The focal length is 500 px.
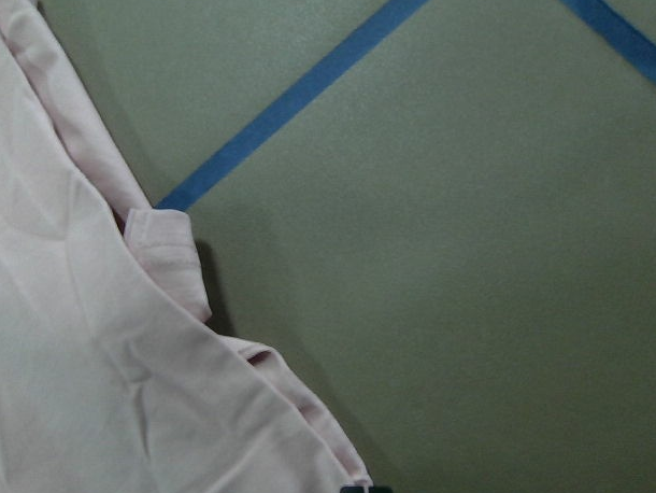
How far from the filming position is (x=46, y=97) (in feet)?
0.695

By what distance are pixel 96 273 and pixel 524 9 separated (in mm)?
176

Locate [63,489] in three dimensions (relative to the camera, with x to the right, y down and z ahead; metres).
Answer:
(-0.098, 0.090, 0.182)

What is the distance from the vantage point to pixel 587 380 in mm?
150

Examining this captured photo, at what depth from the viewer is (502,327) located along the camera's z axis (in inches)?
6.21

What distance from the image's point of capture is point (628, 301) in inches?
5.93

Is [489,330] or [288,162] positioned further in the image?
[288,162]

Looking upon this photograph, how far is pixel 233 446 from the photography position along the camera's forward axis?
16.3cm

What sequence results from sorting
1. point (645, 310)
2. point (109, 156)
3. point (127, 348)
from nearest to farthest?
point (645, 310) < point (127, 348) < point (109, 156)

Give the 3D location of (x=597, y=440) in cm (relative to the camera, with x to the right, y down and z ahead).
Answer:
(8.0, 5.8, 14.7)

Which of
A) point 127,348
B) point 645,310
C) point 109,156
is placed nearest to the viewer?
point 645,310

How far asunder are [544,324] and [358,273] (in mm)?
61

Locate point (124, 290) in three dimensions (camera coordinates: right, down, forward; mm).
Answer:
(-71, 15, 172)

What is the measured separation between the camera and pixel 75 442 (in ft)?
0.592

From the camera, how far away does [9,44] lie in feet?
0.724

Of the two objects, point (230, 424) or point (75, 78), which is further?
point (75, 78)

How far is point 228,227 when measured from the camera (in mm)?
184

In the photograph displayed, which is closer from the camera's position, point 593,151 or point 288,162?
point 593,151

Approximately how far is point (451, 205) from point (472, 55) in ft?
0.174

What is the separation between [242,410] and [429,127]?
0.114 metres

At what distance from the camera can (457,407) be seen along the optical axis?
0.517 feet

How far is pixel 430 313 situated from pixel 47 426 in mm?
148
